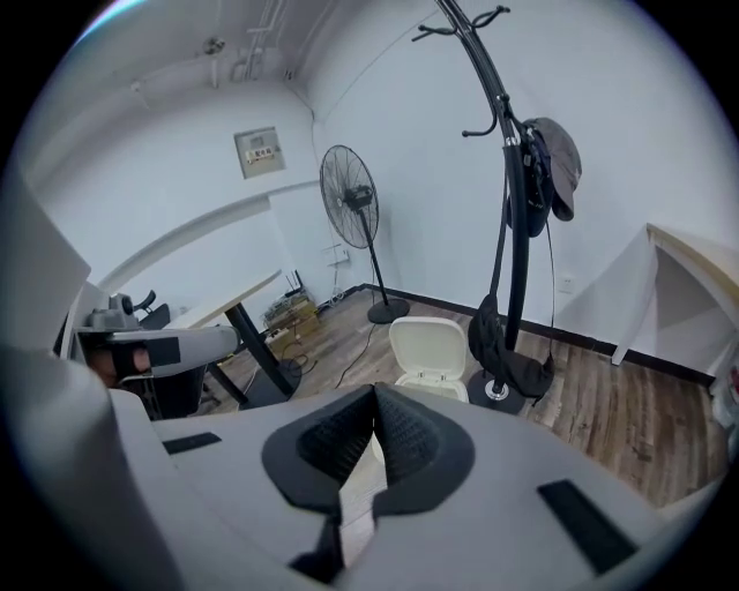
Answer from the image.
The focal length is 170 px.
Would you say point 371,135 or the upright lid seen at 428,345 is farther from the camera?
Point 371,135.
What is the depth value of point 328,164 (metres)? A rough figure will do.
1.15 metres.
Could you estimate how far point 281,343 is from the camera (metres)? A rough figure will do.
1.59 metres.
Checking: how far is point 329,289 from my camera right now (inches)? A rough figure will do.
89 inches.
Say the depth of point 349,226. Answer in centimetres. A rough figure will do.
141 centimetres.
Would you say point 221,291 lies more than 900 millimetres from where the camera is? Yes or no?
Yes.
